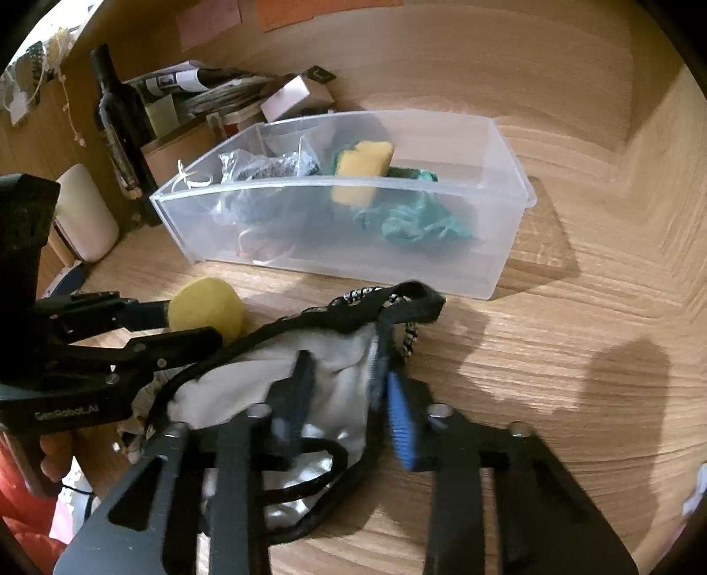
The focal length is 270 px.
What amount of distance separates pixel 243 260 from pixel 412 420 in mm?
171

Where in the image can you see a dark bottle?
[119, 120]

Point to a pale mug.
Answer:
[86,217]

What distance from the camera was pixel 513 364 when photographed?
117mm

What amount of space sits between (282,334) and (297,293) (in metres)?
0.052

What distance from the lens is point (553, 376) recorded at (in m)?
0.106

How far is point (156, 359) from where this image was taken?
0.103 meters

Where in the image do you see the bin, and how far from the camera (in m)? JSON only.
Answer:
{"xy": [499, 261], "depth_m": 0.118}

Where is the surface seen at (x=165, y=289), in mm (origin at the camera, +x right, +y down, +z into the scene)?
(-162, -4, 208)

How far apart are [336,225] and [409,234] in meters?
0.037

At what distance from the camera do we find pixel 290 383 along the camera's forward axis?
0.089 metres

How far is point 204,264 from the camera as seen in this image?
21.8cm

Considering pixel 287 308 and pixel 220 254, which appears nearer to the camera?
pixel 287 308

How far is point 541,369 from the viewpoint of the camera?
0.365 feet

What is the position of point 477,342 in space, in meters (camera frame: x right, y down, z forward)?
(0.069, 0.026, 0.130)

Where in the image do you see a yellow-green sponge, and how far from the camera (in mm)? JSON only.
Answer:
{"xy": [362, 166], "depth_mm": 142}

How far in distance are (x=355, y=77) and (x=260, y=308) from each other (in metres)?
0.318

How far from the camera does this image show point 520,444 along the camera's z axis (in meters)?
0.058

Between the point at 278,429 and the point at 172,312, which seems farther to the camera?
the point at 172,312

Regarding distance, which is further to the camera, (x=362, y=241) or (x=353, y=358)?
(x=362, y=241)

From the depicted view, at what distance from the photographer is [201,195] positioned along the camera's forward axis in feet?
0.484
